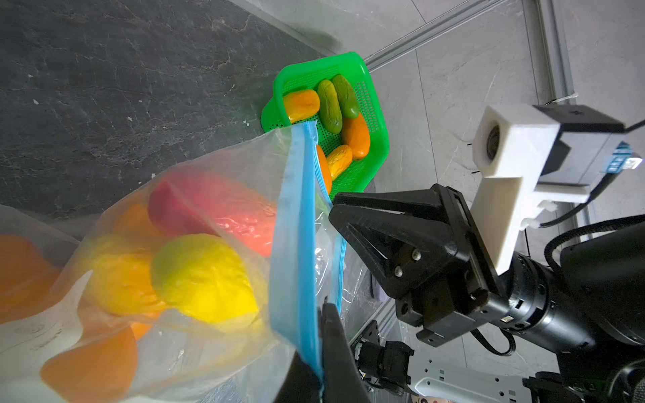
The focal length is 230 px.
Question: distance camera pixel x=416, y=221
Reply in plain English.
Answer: Seen from the camera, pixel x=416, y=221 lies at a depth of 13.8 cm.

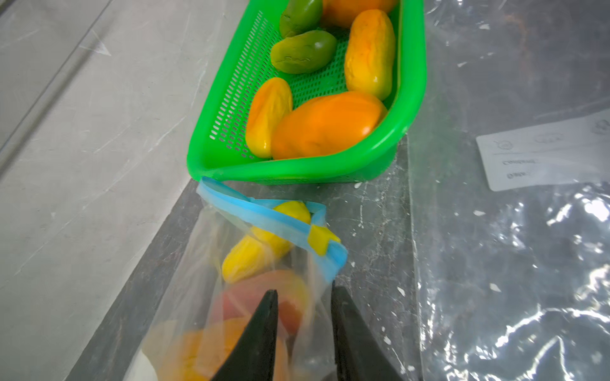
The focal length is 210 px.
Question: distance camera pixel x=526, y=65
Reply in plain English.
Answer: Seen from the camera, pixel x=526, y=65 lies at a depth of 19.0 cm.

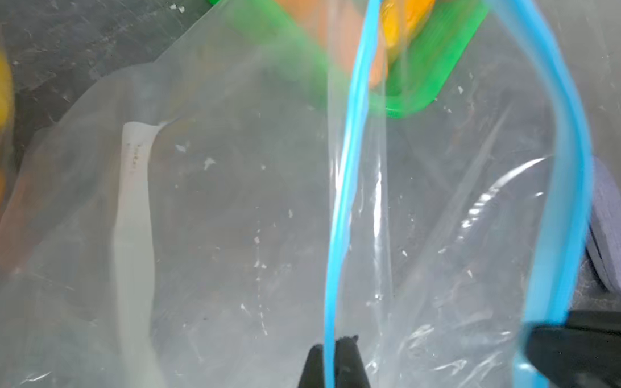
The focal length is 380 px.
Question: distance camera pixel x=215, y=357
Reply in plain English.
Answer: Seen from the camera, pixel x=215, y=357 lies at a depth of 29.8 cm.

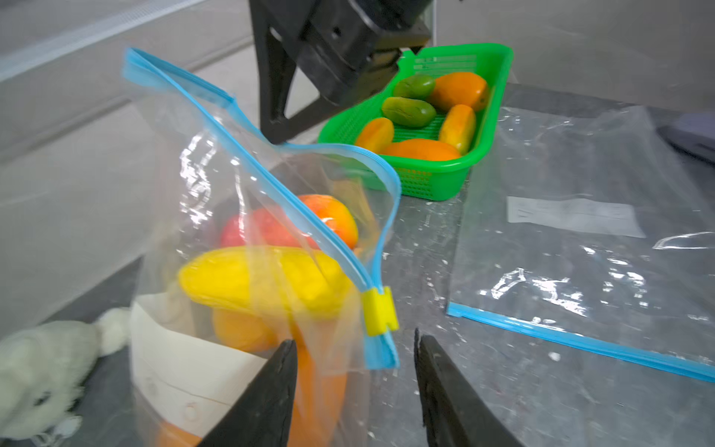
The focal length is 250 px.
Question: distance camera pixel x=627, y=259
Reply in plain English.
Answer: Seen from the camera, pixel x=627, y=259 lies at a depth of 28.0 cm.

